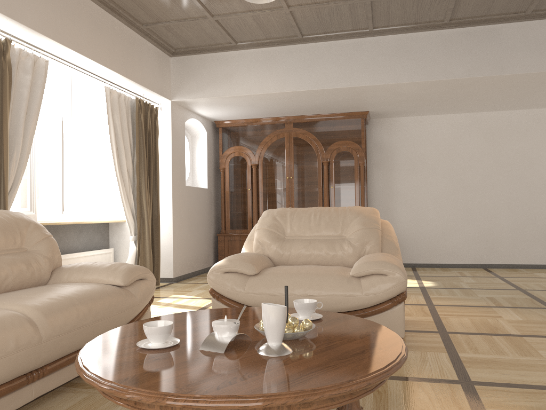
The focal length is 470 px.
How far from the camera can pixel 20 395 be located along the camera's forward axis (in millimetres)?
1922

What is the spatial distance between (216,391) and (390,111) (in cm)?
622

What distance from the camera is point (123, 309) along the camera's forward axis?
259cm

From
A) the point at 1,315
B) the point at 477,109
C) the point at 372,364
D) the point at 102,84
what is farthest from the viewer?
the point at 477,109

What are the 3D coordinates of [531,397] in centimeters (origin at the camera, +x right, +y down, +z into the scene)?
(117, 87, 213)

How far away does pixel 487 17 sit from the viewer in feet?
16.5

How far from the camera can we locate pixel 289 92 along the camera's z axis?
569 centimetres

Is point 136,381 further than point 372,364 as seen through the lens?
No

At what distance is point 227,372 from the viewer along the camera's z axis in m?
1.36

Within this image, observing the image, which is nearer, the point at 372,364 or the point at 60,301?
the point at 372,364

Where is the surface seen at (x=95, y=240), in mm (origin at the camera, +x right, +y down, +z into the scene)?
(-2208, 442, 5889)

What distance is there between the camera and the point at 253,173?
720cm

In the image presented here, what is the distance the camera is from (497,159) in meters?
6.94

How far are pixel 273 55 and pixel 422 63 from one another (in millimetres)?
1731

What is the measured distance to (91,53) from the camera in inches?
173

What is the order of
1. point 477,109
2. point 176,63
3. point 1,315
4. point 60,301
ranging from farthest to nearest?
point 477,109, point 176,63, point 60,301, point 1,315

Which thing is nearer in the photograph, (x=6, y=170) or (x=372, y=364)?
(x=372, y=364)

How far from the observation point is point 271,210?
388 cm

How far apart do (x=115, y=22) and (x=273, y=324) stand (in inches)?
167

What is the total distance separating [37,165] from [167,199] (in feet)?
5.65

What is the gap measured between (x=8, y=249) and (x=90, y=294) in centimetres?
61

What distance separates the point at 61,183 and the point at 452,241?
5409mm

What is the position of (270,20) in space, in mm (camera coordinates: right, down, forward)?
(-31, -1958, 5027)
